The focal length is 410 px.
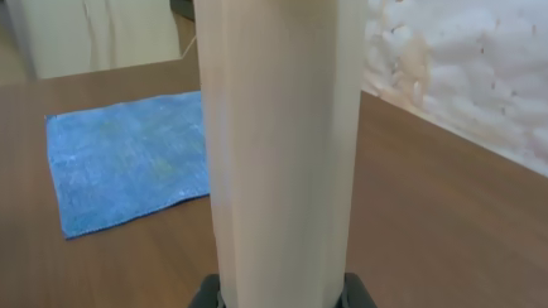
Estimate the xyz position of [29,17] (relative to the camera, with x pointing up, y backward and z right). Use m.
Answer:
(0.469, -1.419, -0.836)

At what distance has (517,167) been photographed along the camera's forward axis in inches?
19.21

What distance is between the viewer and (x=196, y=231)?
1.268 feet

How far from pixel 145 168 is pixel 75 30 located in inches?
52.19

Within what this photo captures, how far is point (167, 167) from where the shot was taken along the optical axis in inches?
18.95

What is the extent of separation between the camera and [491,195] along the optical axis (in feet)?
1.44

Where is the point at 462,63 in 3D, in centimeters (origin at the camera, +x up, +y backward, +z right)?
(11.9, -54.0, 24.9)

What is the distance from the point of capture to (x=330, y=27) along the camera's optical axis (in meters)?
0.06

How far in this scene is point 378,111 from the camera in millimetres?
633

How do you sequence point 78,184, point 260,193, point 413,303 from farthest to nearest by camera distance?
point 78,184 → point 413,303 → point 260,193

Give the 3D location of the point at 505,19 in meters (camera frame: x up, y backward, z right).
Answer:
(0.158, -0.480, 0.273)

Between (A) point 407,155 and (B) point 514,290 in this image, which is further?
(A) point 407,155

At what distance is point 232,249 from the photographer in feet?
0.23

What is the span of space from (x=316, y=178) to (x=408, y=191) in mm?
409

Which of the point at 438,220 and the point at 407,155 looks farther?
the point at 407,155

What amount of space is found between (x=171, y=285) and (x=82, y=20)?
5.007 feet

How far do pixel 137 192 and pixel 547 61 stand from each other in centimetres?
46.8

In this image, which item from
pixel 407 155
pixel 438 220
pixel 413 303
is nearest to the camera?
pixel 413 303

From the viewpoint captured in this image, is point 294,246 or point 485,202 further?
point 485,202

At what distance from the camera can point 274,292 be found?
0.236 feet

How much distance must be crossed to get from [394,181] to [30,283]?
36.3 cm

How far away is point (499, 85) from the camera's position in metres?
0.50

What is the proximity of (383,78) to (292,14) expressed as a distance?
25.60 inches
